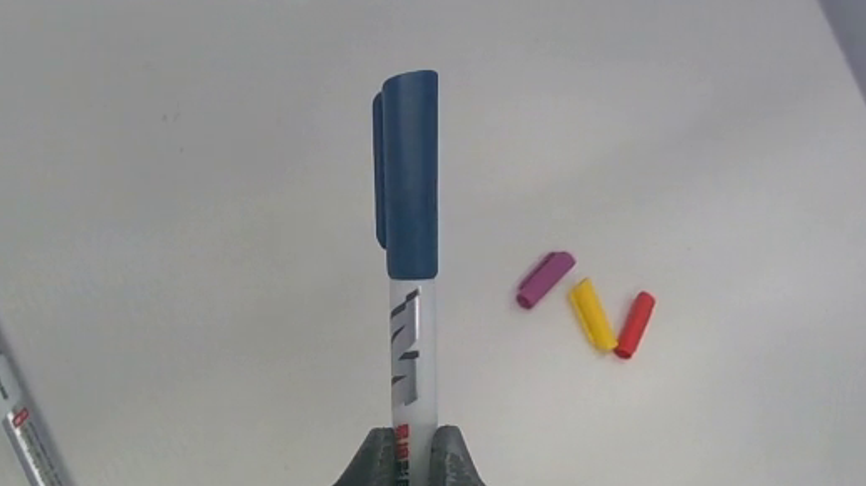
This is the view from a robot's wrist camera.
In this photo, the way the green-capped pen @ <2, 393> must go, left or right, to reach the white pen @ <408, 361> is right.
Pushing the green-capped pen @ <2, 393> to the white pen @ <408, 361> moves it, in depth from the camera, closer
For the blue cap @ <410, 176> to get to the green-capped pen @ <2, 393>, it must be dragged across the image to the left.
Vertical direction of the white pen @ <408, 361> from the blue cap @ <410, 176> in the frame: down
